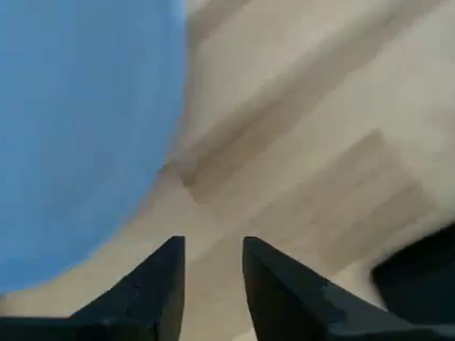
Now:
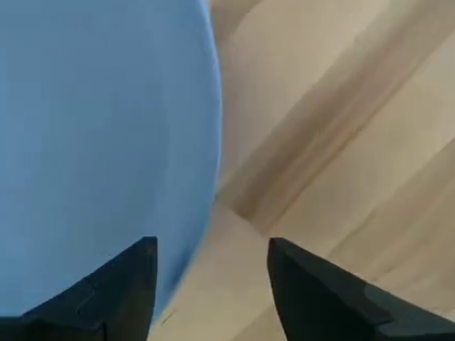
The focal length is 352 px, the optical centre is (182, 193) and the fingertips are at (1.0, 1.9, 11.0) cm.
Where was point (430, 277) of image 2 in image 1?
[317, 249]
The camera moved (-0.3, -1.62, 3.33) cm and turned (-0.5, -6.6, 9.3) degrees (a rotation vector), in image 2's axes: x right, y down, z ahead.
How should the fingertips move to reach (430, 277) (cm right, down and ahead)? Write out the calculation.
Match in image 1: (317, 249)
Lens distortion: small
Corrected for the turn = (317, 249) rotated by (0.5, 6.6, -9.3) degrees = (373, 222)
Shift in x = 373 - 430 = -57 px
Pixels from centre = 373 - 182 = 191 px
Depth = (focal length × move right - pixels from centre × move ahead) / shift = (352 × (-0.3) - 191 × 3.33) / (-57) = (-105.6 - 636.03) / (-57) = -741.63 / (-57) = 13.0 cm
Right of the camera = (x - centre x) × depth / focal length = (430 - 182) × 13.0 / 352 = 9.2 cm
Down from the camera = (y - centre y) × depth / focal length = (277 - 193) × 13.0 / 352 = 3.1 cm
From the fingertips = (right, down, depth) - fingertips = (9.2, 3.1, 13.0) - (1.0, 1.9, 11.0) = (8.2, 1.2, 2.0) cm
Between the fingers? no
